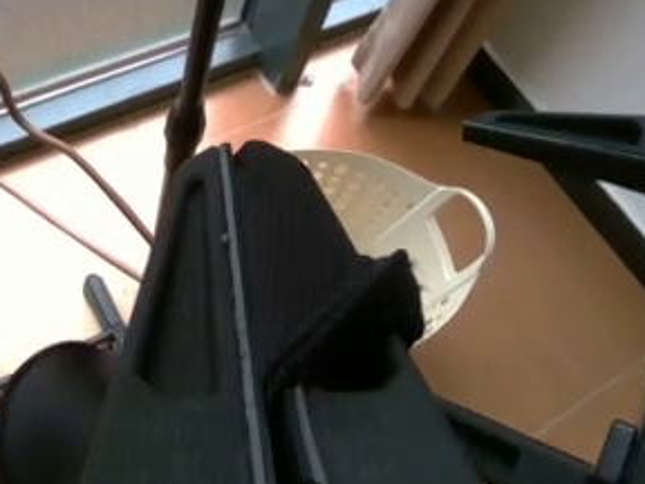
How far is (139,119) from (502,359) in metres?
0.957

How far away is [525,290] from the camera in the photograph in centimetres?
178.4

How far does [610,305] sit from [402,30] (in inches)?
31.18

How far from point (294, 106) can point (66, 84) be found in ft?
1.928

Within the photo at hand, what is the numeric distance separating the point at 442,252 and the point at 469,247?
0.347m

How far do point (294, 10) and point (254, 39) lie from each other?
7.74 inches

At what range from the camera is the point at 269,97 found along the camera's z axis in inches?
71.83

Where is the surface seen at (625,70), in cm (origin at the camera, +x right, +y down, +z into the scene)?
(64.5, -37.8, 171.5)

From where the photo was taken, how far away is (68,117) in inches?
58.62

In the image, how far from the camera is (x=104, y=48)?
1.484 metres

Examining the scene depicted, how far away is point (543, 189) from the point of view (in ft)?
6.402

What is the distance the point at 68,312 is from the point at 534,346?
3.307 feet

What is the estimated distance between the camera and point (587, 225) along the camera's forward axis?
1934 mm

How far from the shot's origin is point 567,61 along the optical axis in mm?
1813

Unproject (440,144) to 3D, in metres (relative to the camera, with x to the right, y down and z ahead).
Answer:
(0.283, -0.250, 1.921)

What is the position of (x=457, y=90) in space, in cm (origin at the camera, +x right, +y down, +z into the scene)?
(34.6, -40.7, 202.4)

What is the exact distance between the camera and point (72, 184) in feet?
4.955

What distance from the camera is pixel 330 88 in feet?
6.214
